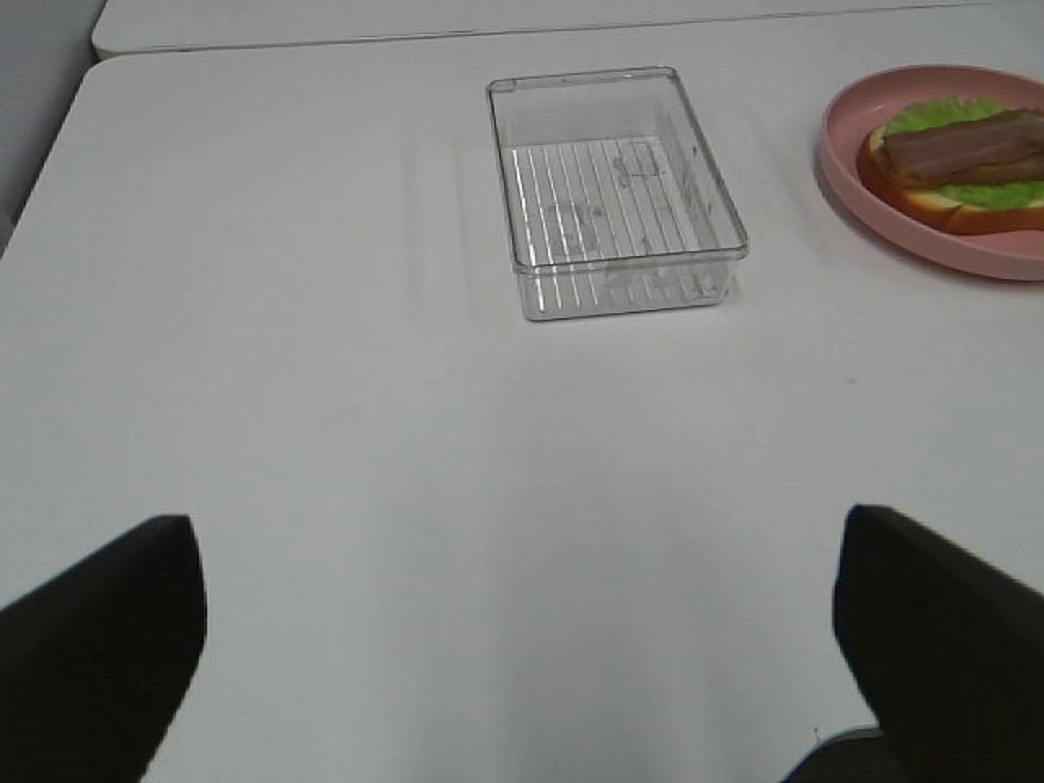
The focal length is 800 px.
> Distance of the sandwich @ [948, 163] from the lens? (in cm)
51.0 centimeters.
